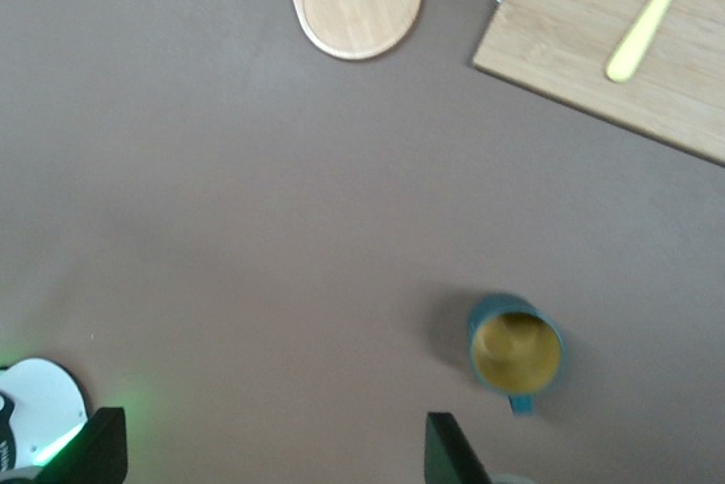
Q: Which way should I jog the tool to line it up with the cup, left or right?
[A] left
[B] right
A: [B]
